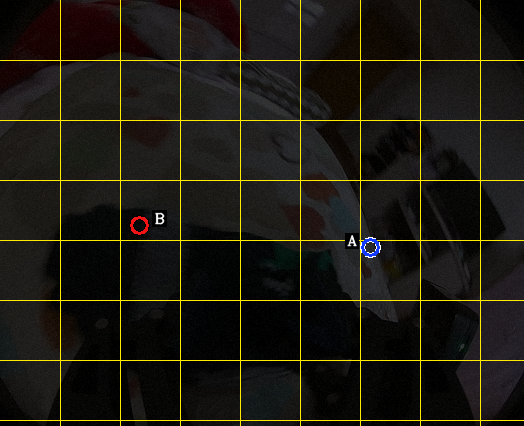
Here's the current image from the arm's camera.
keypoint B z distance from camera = 149mm
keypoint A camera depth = 432mm
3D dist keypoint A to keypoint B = 469mm
